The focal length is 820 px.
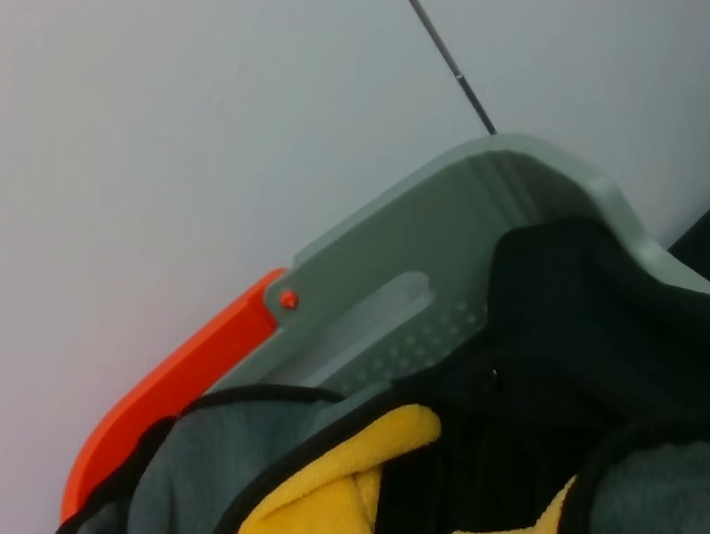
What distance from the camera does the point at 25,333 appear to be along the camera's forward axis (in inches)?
11.24

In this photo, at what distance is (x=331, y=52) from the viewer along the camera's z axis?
319 millimetres

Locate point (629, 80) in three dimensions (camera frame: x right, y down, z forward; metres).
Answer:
(0.113, -0.077, 0.350)

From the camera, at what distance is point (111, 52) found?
298 millimetres

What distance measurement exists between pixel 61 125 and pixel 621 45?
22.5cm

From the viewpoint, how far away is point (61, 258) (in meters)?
0.290

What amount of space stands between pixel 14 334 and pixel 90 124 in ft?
0.259

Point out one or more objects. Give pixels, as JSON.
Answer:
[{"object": "towel", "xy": [192, 451]}]

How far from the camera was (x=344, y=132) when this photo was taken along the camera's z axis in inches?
12.52

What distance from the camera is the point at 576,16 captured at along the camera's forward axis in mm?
345

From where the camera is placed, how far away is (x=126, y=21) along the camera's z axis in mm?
300

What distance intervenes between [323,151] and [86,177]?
0.288 ft

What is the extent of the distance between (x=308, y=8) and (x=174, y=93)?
6.2 cm

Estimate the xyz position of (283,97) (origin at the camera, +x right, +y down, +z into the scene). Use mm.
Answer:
(-27, -64, 313)

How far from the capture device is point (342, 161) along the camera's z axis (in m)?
0.317
